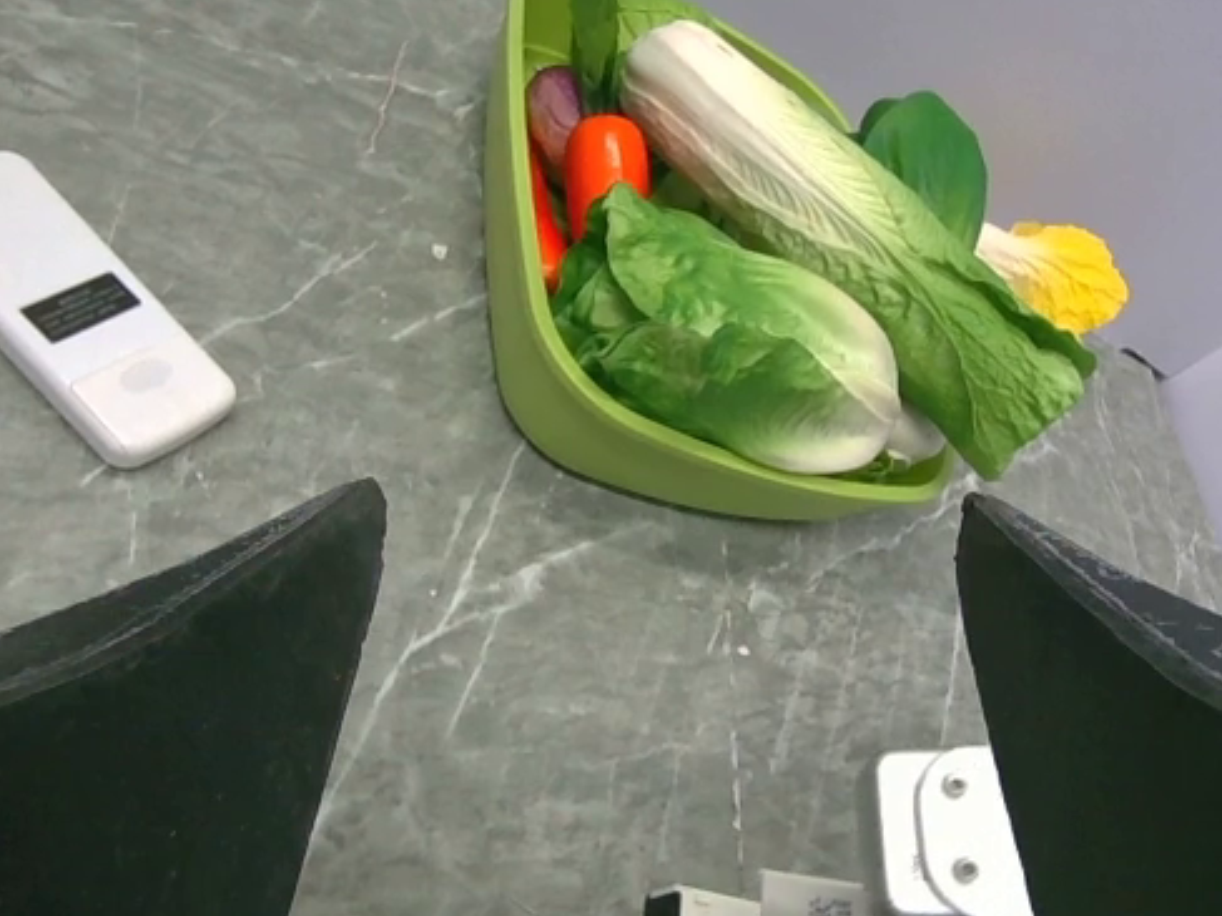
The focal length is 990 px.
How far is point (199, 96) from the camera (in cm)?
47.0
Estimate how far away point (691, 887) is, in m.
0.409
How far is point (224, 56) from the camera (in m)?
0.493
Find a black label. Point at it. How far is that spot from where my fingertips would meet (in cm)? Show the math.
Where the fingertips would meet: pixel (670, 512), depth ≈ 14.9 cm
Black label: pixel (79, 307), depth ≈ 36.2 cm
Ahead = object depth - fingertip depth = 36.2 - 14.9 = 21.3 cm
Right of the fingertips ≈ -22.9 cm
Down from the fingertips ≈ -5.0 cm
Total distance = √(ahead² + right² + down²) = √(21.3² + (-22.9)² + (-5.0)²) = 31.7 cm
